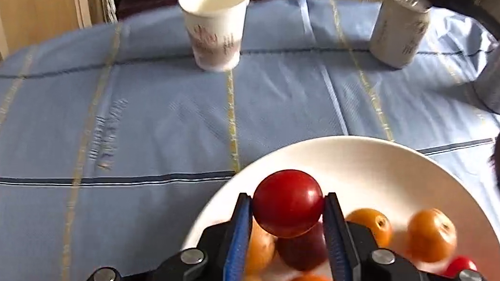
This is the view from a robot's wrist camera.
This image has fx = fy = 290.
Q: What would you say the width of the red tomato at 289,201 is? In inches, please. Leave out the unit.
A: 1.1
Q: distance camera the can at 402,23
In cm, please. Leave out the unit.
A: 30.9
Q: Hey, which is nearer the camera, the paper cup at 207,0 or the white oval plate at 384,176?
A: white oval plate
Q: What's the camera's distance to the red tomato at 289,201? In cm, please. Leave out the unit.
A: 11.1
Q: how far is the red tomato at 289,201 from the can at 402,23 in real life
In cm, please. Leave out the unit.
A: 28.6
